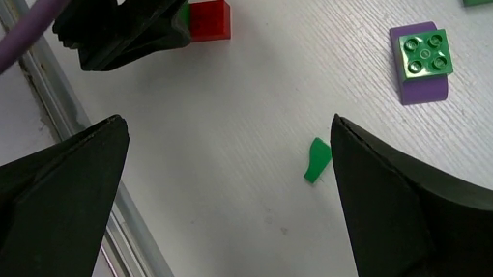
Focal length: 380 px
[request] How much jaw opening does the red lego brick at pixel [211, 23] require? Use a full sentence.
[reply] The breadth of the red lego brick at pixel [211, 23] is about 0.036 m.
